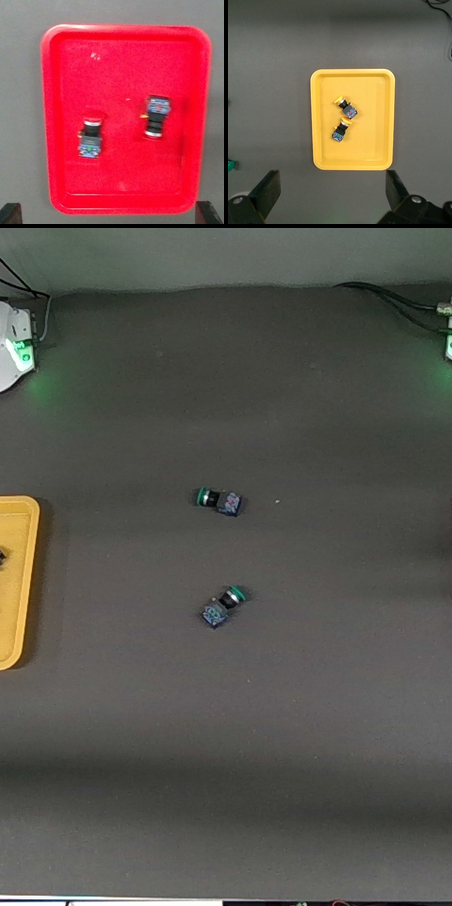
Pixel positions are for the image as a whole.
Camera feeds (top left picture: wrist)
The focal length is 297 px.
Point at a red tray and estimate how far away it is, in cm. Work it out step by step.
Position in the image: (126, 67)
Endpoints: (126, 25), (126, 214)
Size in pixels = 214 - 25 = 189 px
True size: about 33.5 cm
Distance from the camera = focal length * true size / size in pixels = 297 * 33.5 / 189 = 52.6 cm
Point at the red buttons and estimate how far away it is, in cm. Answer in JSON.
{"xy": [89, 140], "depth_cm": 50.8}
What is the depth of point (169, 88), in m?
0.508
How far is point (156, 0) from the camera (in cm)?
47.0
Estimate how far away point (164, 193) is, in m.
0.562
